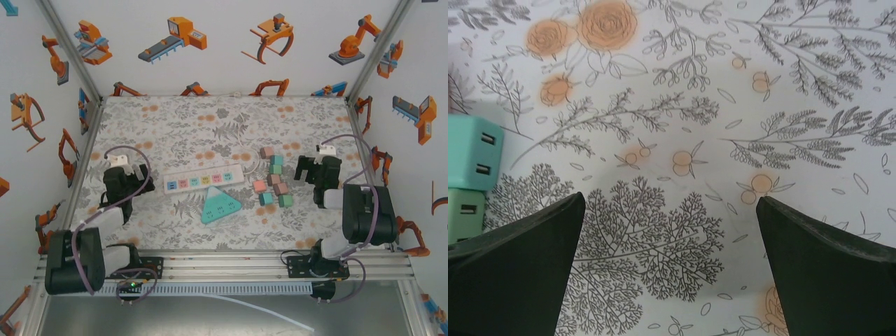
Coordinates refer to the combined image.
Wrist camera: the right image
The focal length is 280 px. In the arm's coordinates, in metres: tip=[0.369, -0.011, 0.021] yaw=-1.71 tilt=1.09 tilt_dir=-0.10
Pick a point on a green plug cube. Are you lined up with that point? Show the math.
Green plug cube: pixel (463, 210)
Spot straight below the gripper: (671, 203)
Error right in the picture ≈ -0.111 m
Error up in the picture ≈ -0.005 m
Picture right, in the arm's axes = (cos(yaw), sin(yaw)) = (cos(-1.71), sin(-1.71)) = (-0.139, -0.990)
Picture up, in the arm's axes = (-sin(yaw), cos(yaw)) = (0.990, -0.139)
Move = error right × picture right + error up × picture up = -0.111 × (-0.139, -0.990) + (-0.005) × (0.990, -0.139) = (0.010, 0.111) m
Target = tip + move = (0.369, -0.011) + (0.010, 0.111) = (0.379, 0.100) m
Length of the move = √(0.010² + 0.111²) = 0.111 m
Lined up (within 0.02 m)? 0.111 ≥ 0.02, so no
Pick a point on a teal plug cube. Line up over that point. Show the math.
Teal plug cube: pixel (472, 150)
Spot straight below the gripper: (671, 203)
Error right in the picture ≈ -0.106 m
Error up in the picture ≈ 0.026 m
Picture right, in the arm's axes = (cos(yaw), sin(yaw)) = (cos(-1.71), sin(-1.71)) = (-0.139, -0.990)
Picture up, in the arm's axes = (-sin(yaw), cos(yaw)) = (0.990, -0.139)
Move = error right × picture right + error up × picture up = -0.106 × (-0.139, -0.990) + 0.026 × (0.990, -0.139) = (0.040, 0.101) m
Target = tip + move = (0.369, -0.011) + (0.040, 0.101) = (0.409, 0.090) m
Length of the move = √(0.040² + 0.101²) = 0.109 m
Lined up before moving (within 0.02 m)? 0.109 ≥ 0.02, so no
